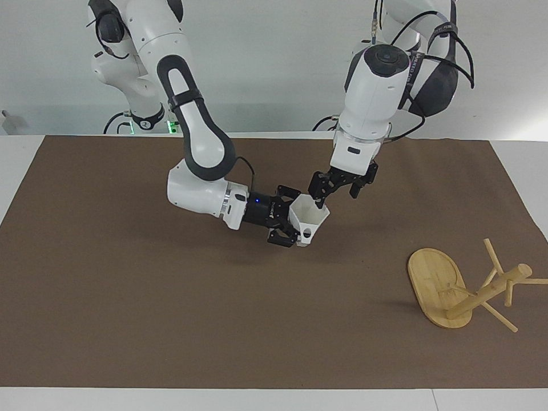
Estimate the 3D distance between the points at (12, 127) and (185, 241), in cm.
155.4
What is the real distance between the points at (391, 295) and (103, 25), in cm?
94.1
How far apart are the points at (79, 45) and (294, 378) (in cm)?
163.5
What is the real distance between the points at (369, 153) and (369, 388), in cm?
52.9
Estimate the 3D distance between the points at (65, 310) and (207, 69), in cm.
127.4
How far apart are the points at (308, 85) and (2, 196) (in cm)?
141.3
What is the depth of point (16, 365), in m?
0.797
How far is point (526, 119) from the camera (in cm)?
203.9
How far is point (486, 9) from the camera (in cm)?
153.1
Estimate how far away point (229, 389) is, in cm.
77.7
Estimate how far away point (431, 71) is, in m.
0.581
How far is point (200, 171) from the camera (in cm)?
67.9
